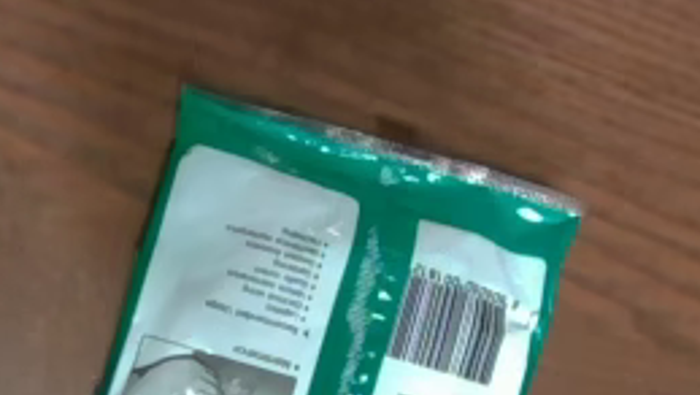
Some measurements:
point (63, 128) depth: 28.7 cm.
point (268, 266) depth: 27.9 cm.
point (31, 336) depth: 27.3 cm.
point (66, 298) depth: 27.8 cm.
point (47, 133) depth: 28.5 cm.
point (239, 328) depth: 27.5 cm.
